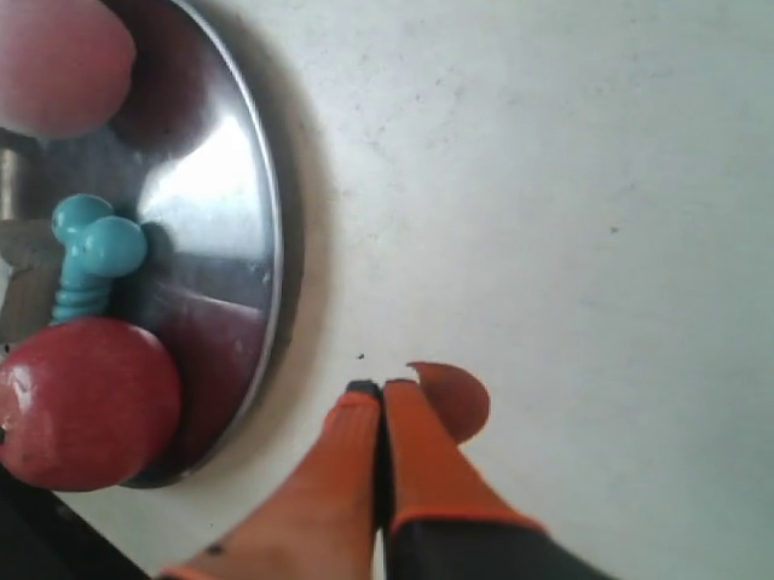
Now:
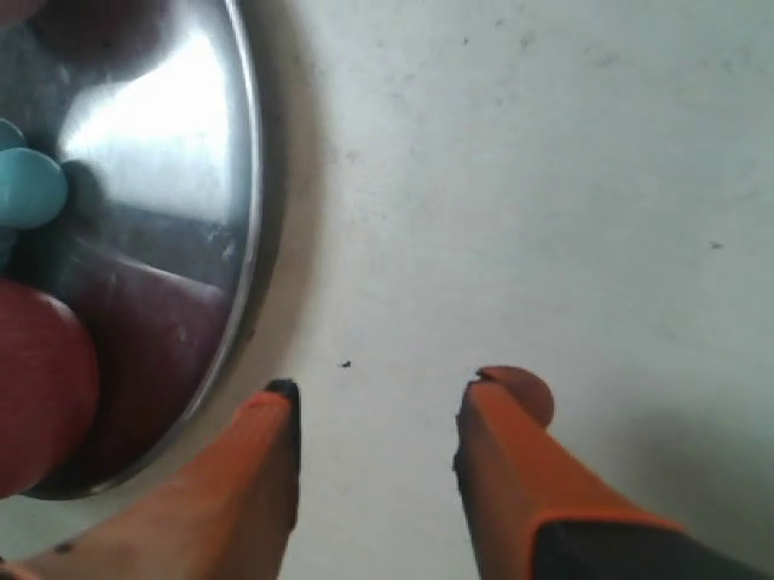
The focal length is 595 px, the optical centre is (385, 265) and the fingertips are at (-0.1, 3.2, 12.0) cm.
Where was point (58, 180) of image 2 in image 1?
[139, 238]
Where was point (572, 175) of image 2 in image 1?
[503, 190]
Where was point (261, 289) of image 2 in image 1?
[293, 304]
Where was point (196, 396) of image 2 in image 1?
[251, 392]
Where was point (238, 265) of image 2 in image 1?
[273, 287]
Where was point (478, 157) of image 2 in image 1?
[437, 184]
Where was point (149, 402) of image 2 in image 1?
[217, 403]
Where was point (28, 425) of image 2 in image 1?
[126, 424]
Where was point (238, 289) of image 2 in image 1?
[272, 306]
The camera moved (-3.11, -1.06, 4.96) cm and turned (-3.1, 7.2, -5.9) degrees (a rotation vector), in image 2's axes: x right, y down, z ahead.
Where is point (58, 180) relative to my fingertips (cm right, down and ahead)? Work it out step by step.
In image 1: (139, 238)
Lens distortion: small
With the camera's turn undone = (139, 238) rotated by (3.1, -7.2, 5.9) degrees = (51, 172)
Shift in y = 172 - 180 = -8 px, too small to triangulate
Depth ~ 24.3 cm
Right of the camera ~ -13.2 cm
Down from the camera ~ -3.4 cm
Offset = (right, down, depth) - fingertips = (-13.2, -3.4, 24.3) - (-0.1, 3.2, 12.0) = (-13.1, -6.6, 12.3) cm
Is that point where the fingertips would close? no
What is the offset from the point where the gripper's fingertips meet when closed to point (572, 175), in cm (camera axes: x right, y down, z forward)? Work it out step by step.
In image 1: (503, 190)
Lens distortion: small
With the camera's turn undone = (503, 190) rotated by (3.1, -7.2, 5.9) degrees = (436, 167)
Shift in x = 436 - 572 = -136 px
Pixels from centre = 436 - 385 = 51 px
Depth = (focal length * move right - pixels from centre * move ahead) / shift = (595 * (-3.11) - 51 * 4.96) / (-136) = (-1850.45 - 252.96) / (-136) = -2103.41 / (-136) = 15.5 cm
Right of the camera = (x - centre x) * depth / focal length = (572 - 385) * 15.5 / 595 = 4.9 cm
Down from the camera = (y - centre y) * depth / focal length = (175 - 265) * 15.5 / 595 = -2.3 cm
Offset = (right, down, depth) - fingertips = (4.9, -2.3, 15.5) - (-0.1, 3.2, 12.0) = (5.0, -5.5, 3.5) cm
Is that point where the fingertips would close? no
